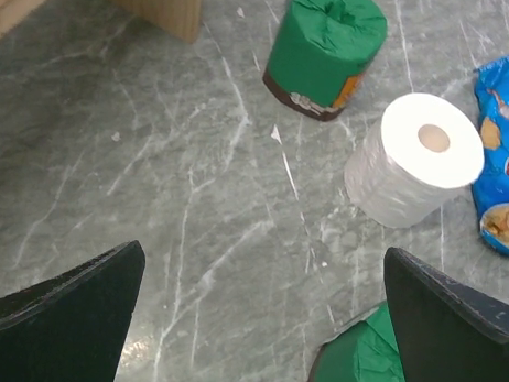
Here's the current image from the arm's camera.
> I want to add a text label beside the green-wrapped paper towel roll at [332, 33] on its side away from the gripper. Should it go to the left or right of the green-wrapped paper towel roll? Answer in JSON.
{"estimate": "right"}
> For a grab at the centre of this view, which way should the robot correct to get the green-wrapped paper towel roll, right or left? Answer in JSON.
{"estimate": "right"}
